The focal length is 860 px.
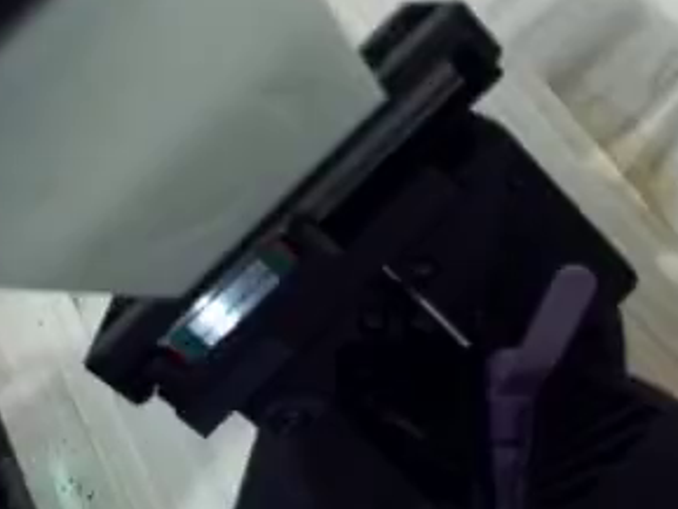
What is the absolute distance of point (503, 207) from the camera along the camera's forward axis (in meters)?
0.19

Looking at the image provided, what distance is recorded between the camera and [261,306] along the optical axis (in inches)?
6.93

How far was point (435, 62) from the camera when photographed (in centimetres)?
17.1

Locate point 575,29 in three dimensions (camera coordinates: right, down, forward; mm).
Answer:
(91, -87, 324)

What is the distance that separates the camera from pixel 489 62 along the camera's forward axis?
177mm

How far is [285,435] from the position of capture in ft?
0.56

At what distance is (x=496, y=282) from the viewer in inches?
7.43

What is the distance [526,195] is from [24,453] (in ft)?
1.00

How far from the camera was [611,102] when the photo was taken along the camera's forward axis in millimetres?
309

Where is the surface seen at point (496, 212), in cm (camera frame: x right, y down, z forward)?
(3.5, -0.9, 18.7)

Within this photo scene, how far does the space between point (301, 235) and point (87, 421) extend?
0.26 m

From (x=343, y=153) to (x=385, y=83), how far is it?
0.053ft

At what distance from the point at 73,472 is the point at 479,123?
0.28 m

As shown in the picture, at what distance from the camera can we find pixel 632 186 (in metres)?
0.30

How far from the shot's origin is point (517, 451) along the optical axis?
16.8cm

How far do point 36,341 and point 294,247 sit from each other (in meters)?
0.29

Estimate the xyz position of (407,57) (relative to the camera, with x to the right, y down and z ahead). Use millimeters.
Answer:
(14, -39, 173)
